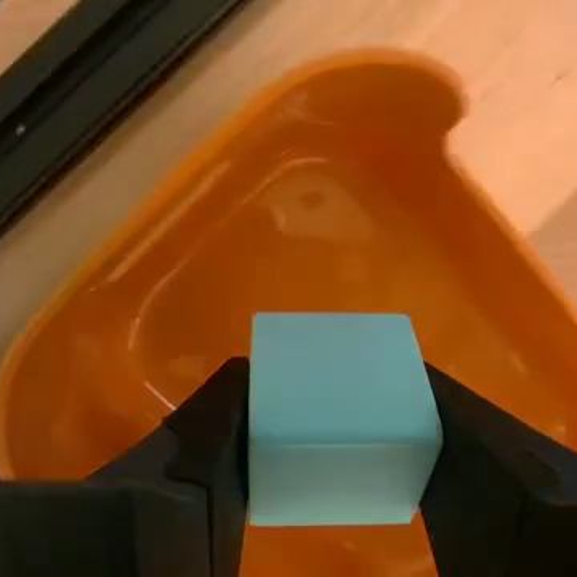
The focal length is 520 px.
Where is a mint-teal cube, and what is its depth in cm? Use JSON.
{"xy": [343, 393], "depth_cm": 8.5}
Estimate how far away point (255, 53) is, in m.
0.135
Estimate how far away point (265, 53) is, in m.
0.135
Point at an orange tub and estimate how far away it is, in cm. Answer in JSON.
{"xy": [298, 209], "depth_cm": 14.4}
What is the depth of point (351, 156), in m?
0.142
